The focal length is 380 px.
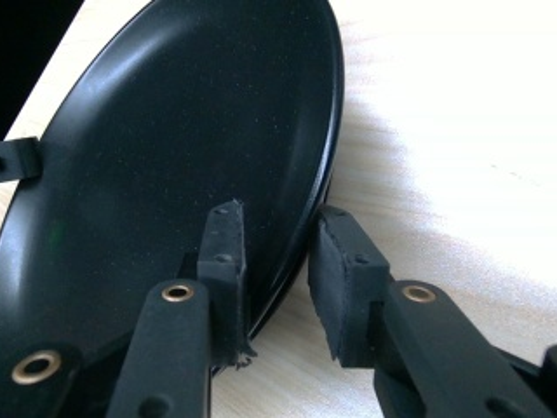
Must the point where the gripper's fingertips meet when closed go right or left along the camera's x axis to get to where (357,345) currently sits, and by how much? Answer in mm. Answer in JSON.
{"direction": "right", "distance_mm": 17}

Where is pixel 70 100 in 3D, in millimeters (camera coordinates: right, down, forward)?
(-133, -70, 229)

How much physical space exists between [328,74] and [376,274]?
55 millimetres

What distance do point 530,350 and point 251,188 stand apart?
0.099 meters

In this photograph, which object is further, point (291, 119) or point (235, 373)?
point (235, 373)

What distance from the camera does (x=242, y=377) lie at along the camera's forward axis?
0.494ft

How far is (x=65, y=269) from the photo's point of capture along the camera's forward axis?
0.196 m

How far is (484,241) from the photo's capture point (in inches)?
5.04

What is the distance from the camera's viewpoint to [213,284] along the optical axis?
7.4 centimetres

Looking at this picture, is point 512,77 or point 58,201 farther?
point 58,201

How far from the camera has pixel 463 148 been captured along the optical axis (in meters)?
0.143

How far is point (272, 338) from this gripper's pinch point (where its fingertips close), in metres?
0.059

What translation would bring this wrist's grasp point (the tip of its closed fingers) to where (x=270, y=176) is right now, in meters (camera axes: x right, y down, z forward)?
(-0.002, -0.018, 0.023)

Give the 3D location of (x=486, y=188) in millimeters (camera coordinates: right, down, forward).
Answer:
(70, -7, 134)

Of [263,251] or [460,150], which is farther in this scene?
[460,150]

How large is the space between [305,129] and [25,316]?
0.178m

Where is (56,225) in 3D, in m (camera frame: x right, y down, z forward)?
(-0.131, 0.010, 0.211)

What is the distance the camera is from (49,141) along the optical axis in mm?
226

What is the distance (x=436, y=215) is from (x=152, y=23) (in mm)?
183

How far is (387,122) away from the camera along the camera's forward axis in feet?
0.532

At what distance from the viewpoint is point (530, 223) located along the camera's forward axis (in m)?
0.124

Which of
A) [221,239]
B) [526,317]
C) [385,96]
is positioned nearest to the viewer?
[221,239]

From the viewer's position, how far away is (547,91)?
0.136 meters

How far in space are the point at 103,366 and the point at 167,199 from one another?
12.6 centimetres

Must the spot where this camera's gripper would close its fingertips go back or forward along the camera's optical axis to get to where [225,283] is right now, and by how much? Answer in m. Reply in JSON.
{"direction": "back", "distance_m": 0.039}

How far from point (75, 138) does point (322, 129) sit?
0.190m

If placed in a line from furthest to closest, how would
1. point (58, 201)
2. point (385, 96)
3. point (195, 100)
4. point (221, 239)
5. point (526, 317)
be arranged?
1. point (58, 201)
2. point (195, 100)
3. point (385, 96)
4. point (526, 317)
5. point (221, 239)
